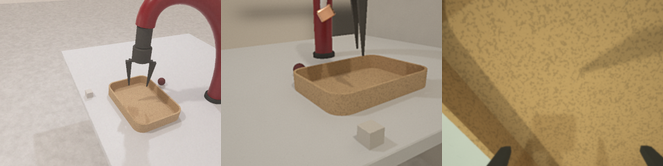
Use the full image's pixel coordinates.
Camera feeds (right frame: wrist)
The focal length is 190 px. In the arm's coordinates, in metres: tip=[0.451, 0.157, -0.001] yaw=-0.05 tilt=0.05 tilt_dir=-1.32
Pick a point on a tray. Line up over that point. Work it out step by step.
Tray: at (583, 80)
Where the gripper would land: (566, 84)
Error right in the picture ≈ 0.017 m
Error up in the picture ≈ 0.005 m
Picture right, in the arm's axes = (cos(yaw), sin(yaw)) = (cos(-0.05), sin(-0.05)) = (0.999, -0.050)
Picture up, in the arm's axes = (-sin(yaw), cos(yaw)) = (0.050, 0.999)
Move = error right · picture right + error up · picture up = 0.017 · (0.999, -0.050) + 0.005 · (0.050, 0.999) = (0.017, 0.004) m
Goal = tip + move = (0.451, 0.157) + (0.017, 0.004) = (0.468, 0.161) m
Distance to move = √(0.017² + 0.004²) = 0.017 m
Lined up to begin with (within 0.02 m)? 0.017 < 0.02, so yes
